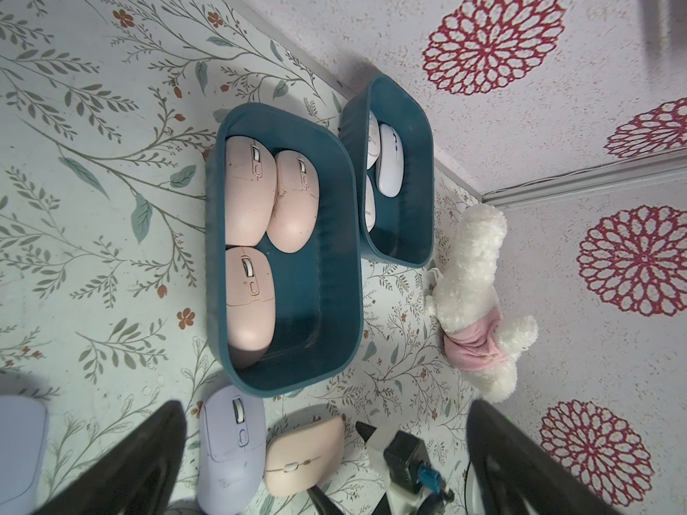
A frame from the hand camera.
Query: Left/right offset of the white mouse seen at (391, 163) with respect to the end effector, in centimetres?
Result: 9.7 right
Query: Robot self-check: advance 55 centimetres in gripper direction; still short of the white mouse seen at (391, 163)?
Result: nope
